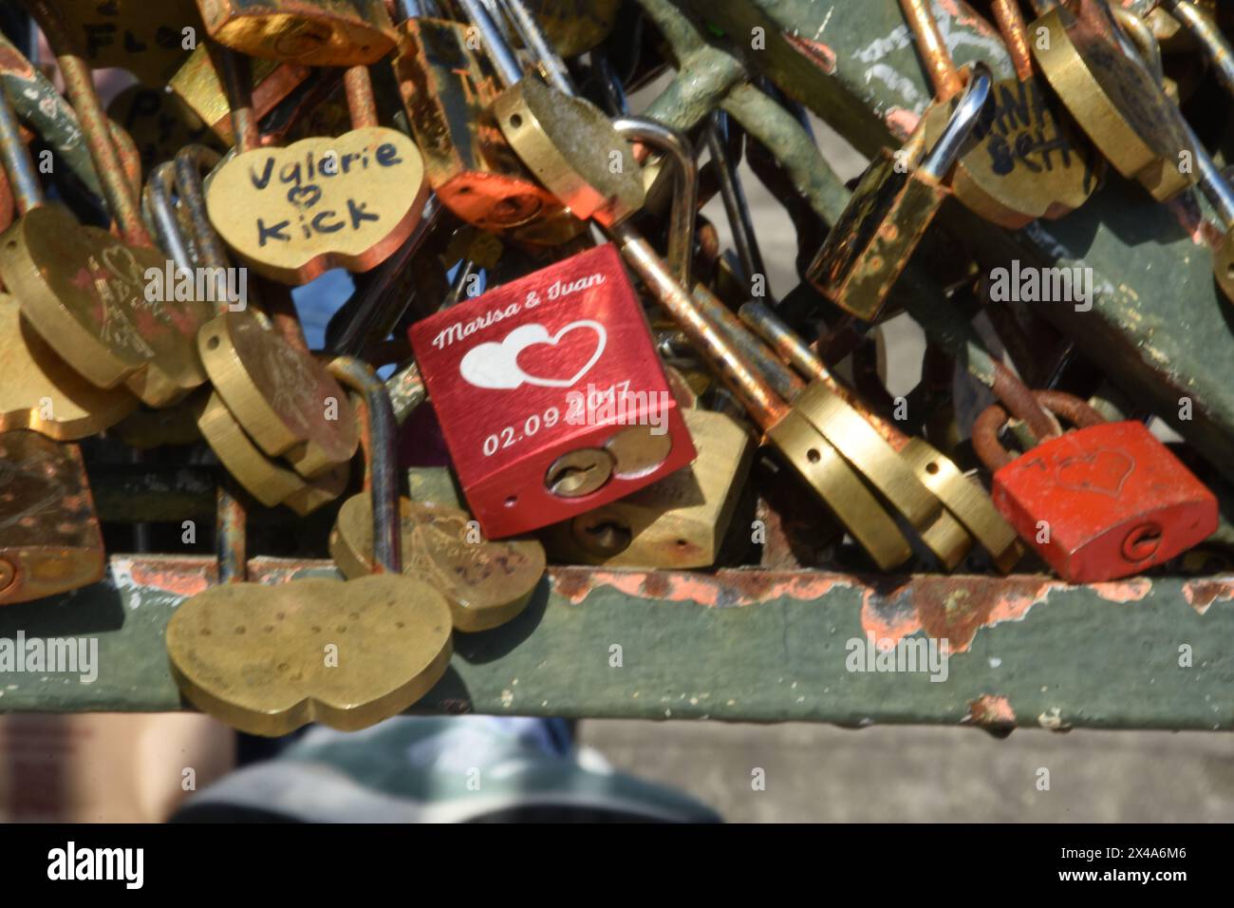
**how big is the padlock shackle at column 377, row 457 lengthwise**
close to 39 mm

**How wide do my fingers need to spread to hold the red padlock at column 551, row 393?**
Probably around 41 mm.

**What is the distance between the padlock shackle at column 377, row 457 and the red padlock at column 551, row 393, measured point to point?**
35 mm or so.

